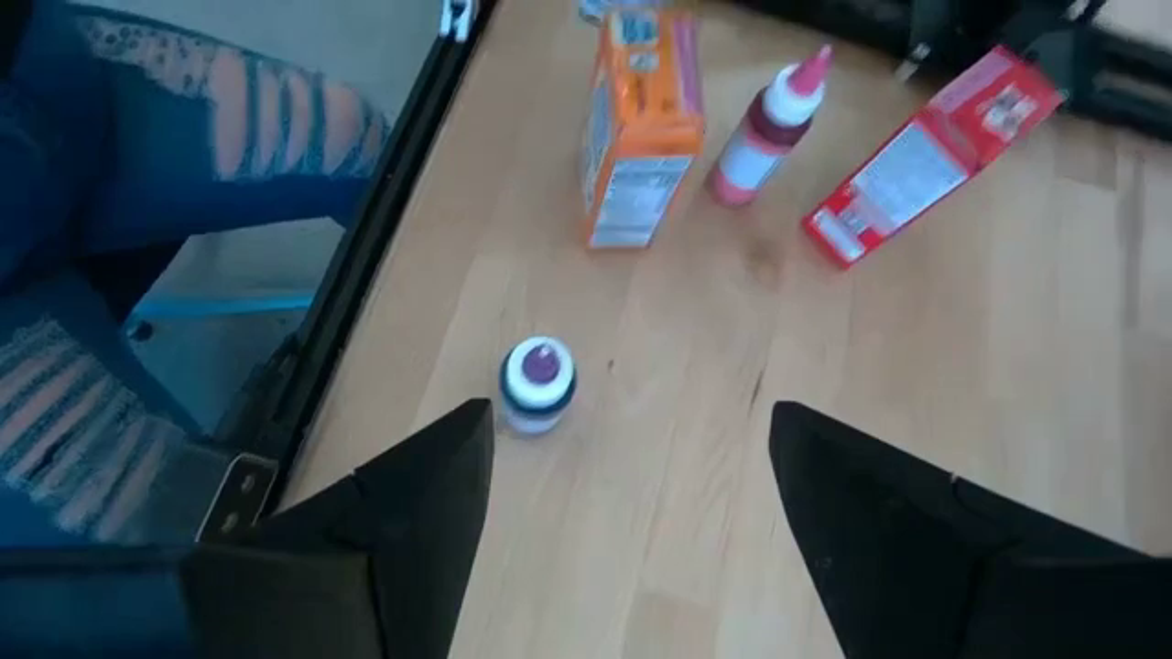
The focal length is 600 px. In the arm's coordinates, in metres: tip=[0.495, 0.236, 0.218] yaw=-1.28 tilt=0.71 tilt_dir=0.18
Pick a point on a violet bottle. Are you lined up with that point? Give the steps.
Violet bottle: pixel (537, 376)
Spot straight below the gripper: (565, 501)
Error right in the image ≈ -0.019 m
Error up in the image ≈ 0.042 m
Image right, in the arm's axes = (cos(yaw), sin(yaw)) = (cos(-1.28), sin(-1.28)) = (0.287, -0.958)
Image up, in the arm's axes = (-sin(yaw), cos(yaw)) = (0.958, 0.287)
Move = error right · image right + error up · image up = -0.019 · (0.287, -0.958) + 0.042 · (0.958, 0.287) = (0.035, 0.030) m
Goal = tip + move = (0.495, 0.236) + (0.035, 0.030) = (0.530, 0.266) m
Length of the move = √(0.035² + 0.030²) = 0.046 m
Lined up (within 0.02 m)? 0.046 ≥ 0.02, so no
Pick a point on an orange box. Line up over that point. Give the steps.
Orange box: pixel (641, 129)
Spot straight below the gripper: (565, 501)
Error right in the image ≈ 0.023 m
Error up in the image ≈ 0.147 m
Image right, in the arm's axes = (cos(yaw), sin(yaw)) = (cos(-1.28), sin(-1.28)) = (0.287, -0.958)
Image up, in the arm's axes = (-sin(yaw), cos(yaw)) = (0.958, 0.287)
Move = error right · image right + error up · image up = 0.023 · (0.287, -0.958) + 0.147 · (0.958, 0.287) = (0.147, 0.020) m
Goal = tip + move = (0.495, 0.236) + (0.147, 0.020) = (0.642, 0.256) m
Length of the move = √(0.147² + 0.020²) = 0.148 m
Already lined up (within 0.02 m)? 0.148 ≥ 0.02, so no
